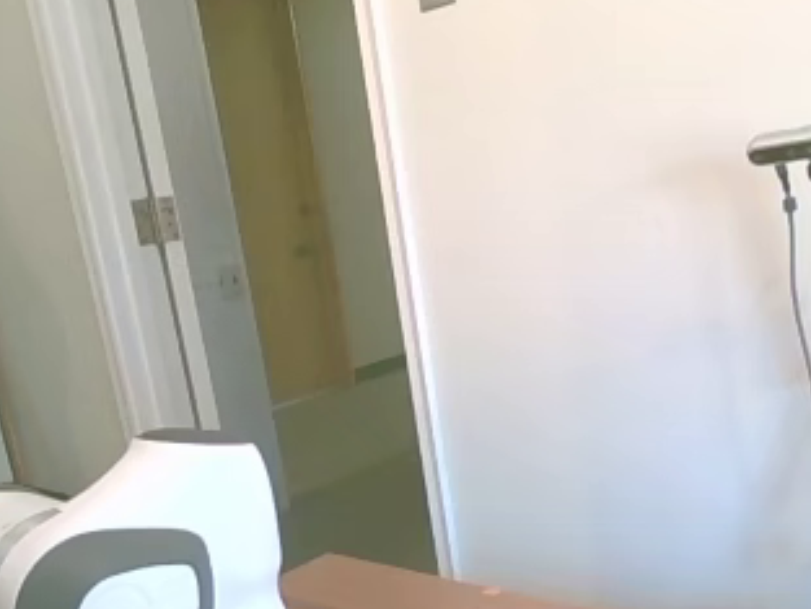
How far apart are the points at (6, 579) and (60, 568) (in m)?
0.03
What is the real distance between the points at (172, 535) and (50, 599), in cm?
7.2
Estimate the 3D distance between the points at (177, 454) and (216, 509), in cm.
3.8
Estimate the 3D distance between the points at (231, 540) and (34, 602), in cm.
11.6
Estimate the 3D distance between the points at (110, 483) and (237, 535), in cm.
7.7
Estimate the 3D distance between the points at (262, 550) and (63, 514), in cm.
11.6
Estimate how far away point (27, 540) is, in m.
0.55
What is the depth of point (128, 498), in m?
0.57
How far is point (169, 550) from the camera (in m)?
0.56
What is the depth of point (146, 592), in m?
0.55
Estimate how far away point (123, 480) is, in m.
0.58
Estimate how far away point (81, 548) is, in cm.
53.3
